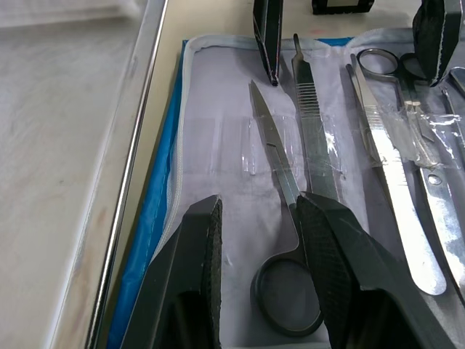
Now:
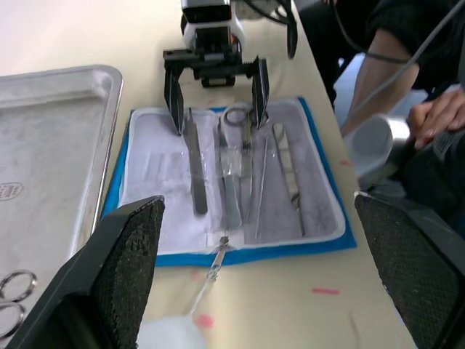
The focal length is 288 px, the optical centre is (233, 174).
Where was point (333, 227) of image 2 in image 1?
out of view
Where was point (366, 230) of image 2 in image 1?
on the gripper
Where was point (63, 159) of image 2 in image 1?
[63, 112]
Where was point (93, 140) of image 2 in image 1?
[117, 84]
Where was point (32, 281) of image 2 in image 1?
out of view
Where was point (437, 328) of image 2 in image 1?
on the gripper
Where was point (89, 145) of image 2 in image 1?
[109, 92]
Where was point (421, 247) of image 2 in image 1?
on the gripper
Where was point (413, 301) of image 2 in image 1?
on the gripper
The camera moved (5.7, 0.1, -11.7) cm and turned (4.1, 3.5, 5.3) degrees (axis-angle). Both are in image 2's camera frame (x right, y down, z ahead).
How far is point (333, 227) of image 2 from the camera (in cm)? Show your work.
Same point in image 1: out of view, so can't triangulate
Depth by eye ≈ 20.2 cm
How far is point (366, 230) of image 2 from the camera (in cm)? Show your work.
Same point in image 1: it moves with the camera, so can't triangulate
Depth by eye ≈ 9.7 cm
